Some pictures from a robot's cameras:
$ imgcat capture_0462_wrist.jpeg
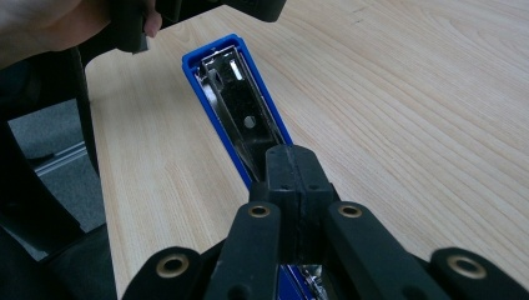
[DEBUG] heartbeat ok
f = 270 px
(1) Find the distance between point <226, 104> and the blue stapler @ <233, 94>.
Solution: 0.2 inches.
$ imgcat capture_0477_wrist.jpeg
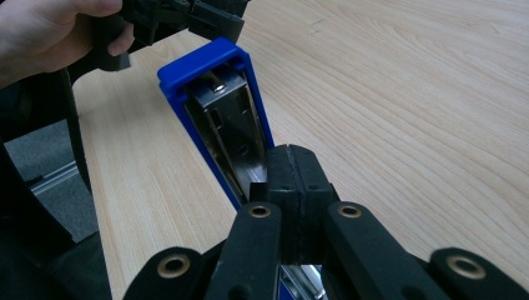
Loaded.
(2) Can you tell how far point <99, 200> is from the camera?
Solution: 8.9 inches.
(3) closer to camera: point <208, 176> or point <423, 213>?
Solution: Point <423, 213>.
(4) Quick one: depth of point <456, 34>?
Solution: 11.3 inches.
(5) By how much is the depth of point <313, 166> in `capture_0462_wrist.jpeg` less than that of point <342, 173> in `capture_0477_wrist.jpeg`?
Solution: 4.4 inches.
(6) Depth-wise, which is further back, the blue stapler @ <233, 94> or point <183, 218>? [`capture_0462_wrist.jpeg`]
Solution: Point <183, 218>.
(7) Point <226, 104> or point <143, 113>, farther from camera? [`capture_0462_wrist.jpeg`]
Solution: Point <143, 113>.
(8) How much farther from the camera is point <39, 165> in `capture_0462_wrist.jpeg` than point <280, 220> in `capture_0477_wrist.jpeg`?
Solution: 43.4 inches.
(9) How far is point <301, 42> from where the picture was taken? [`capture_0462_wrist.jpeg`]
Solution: 11.5 inches.
